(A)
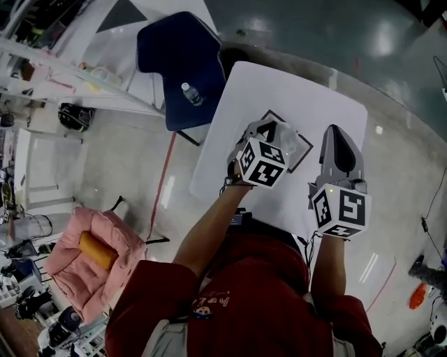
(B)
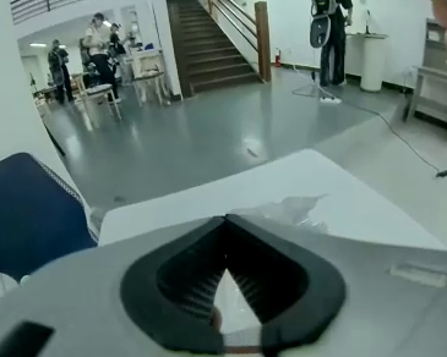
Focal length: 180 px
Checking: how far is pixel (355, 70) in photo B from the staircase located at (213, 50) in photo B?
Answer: roughly 259.7 cm
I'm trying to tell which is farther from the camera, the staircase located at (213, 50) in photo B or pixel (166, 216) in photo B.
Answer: The staircase located at (213, 50) in photo B is further away.
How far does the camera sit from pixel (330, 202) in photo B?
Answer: Its depth is about 38.9 cm.
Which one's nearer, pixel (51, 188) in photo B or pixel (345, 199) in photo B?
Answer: Pixel (345, 199) in photo B is nearer.
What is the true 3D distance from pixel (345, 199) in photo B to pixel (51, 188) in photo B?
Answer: Around 81.5 cm, point to point.
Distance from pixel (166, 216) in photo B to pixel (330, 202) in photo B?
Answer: 36.3 cm
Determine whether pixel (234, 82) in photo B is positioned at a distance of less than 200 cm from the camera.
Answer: No.
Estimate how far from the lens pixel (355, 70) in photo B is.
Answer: Somewhere near 232.8 cm.
